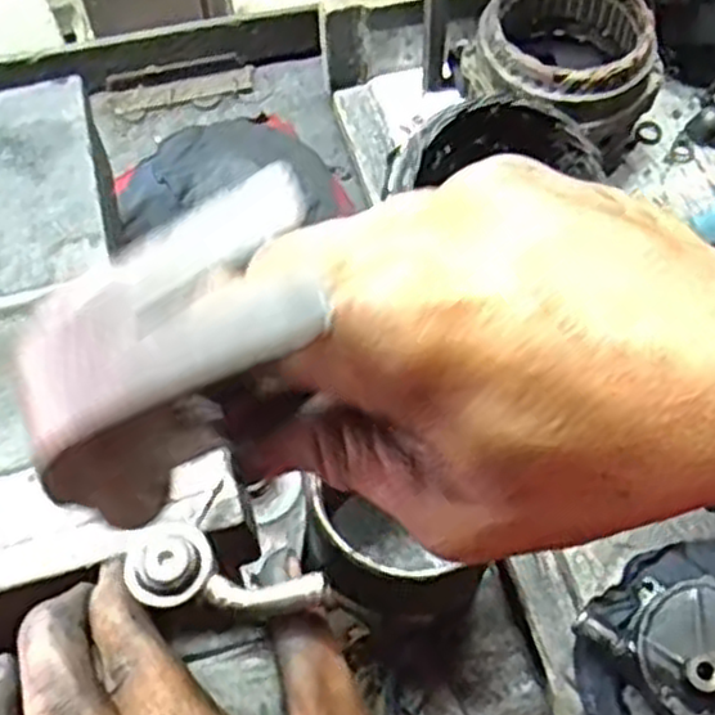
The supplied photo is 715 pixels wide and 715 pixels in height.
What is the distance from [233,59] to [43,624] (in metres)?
0.624

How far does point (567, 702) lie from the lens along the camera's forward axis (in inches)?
20.76

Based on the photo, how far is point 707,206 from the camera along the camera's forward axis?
2.323 feet

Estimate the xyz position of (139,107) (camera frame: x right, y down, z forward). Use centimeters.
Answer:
(-18.7, -21.8, 79.2)

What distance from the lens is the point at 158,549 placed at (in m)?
0.297

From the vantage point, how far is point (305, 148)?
0.780m

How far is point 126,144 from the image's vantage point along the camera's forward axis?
2.564ft

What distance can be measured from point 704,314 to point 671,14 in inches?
25.41

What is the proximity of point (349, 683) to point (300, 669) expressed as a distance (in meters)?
0.016

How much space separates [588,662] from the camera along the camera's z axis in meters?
0.521

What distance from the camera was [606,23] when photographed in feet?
2.205

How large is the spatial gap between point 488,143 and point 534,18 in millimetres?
181

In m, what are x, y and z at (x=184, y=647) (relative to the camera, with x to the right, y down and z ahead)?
(-0.056, 0.095, 0.307)

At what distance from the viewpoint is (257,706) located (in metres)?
0.297

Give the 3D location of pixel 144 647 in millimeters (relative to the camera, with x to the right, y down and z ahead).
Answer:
(-62, 86, 277)

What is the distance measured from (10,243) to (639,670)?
43.0cm

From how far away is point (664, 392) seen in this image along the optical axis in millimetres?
172

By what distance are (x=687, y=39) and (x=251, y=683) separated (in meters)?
0.650
